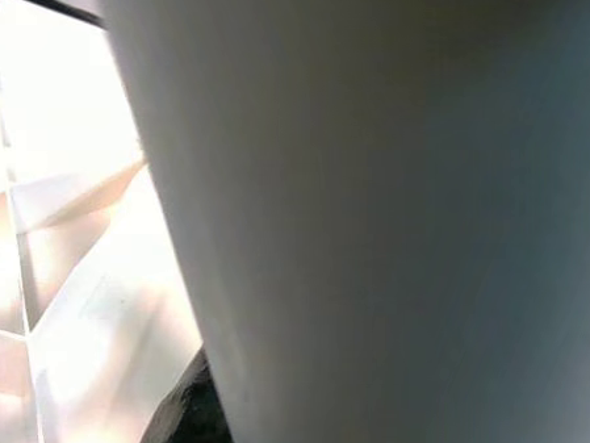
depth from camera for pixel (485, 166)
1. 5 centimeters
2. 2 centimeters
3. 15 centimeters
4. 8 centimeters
1

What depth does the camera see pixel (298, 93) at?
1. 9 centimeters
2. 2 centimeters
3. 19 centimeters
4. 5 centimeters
4

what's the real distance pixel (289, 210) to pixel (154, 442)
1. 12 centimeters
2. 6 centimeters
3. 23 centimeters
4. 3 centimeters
4

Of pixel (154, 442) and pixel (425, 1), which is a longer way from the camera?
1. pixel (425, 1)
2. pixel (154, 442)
2

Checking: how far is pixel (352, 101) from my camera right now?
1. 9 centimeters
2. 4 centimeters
2

